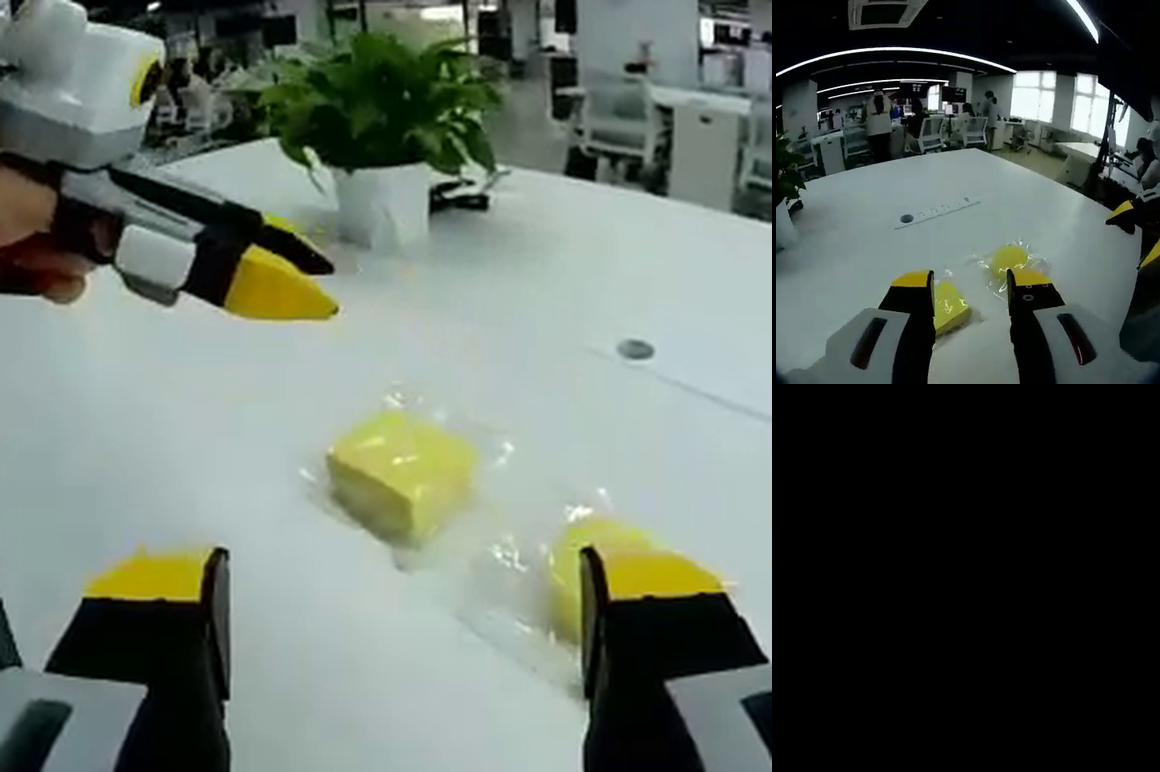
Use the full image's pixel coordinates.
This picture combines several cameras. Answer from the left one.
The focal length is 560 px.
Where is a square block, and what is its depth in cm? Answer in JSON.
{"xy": [408, 471], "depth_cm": 36.9}
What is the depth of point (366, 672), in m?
0.270
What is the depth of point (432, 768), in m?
0.213
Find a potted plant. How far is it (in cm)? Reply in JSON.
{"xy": [387, 119], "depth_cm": 75.1}
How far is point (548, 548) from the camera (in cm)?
34.5
